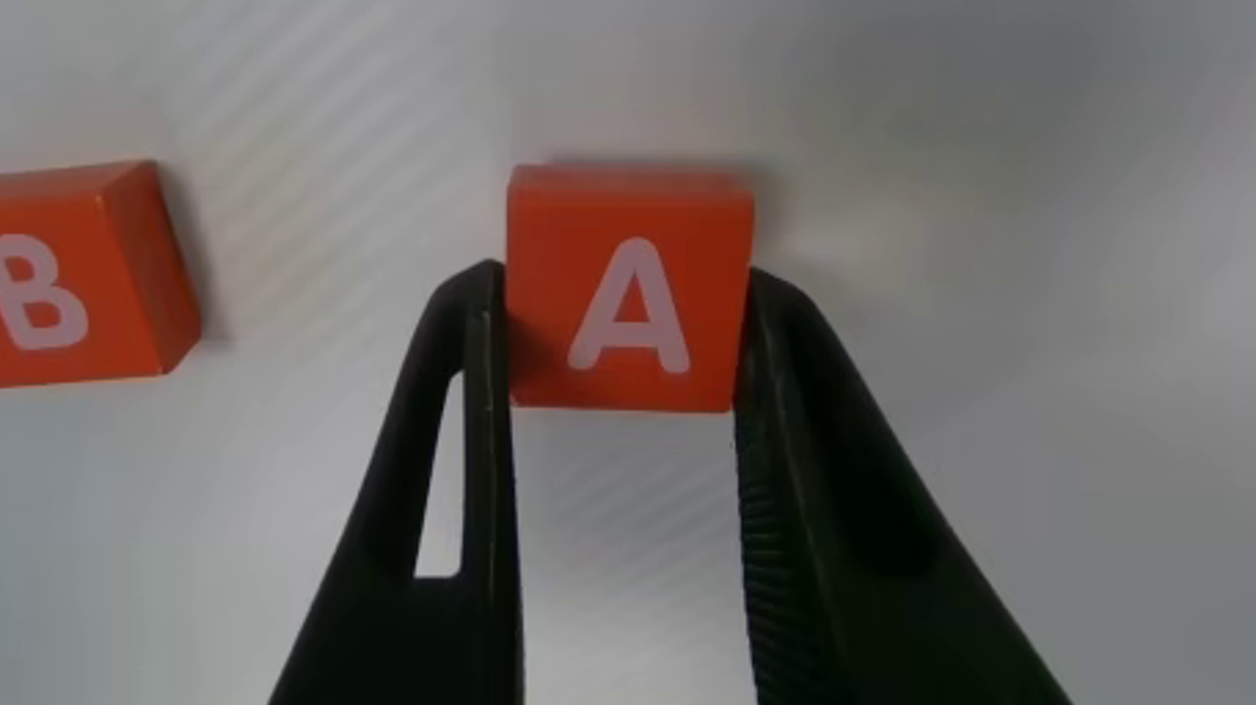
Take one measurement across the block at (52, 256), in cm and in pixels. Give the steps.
True size ≈ 3.1 cm
Edges: (44, 172), (66, 380)
Apparent size = √((66 - 44)² + (380 - 172)²) = 209 px
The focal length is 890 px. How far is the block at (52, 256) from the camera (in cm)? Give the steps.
Distance = focal length × true size / apparent size = 890 × 3.1 / 209 = 13.2 cm
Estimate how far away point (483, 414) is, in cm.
9.4
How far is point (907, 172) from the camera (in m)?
0.13
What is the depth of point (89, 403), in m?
0.15
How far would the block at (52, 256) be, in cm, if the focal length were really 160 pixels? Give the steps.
Distance = focal length × true size / apparent size = 160 × 3.1 / 209 = 2.4 cm
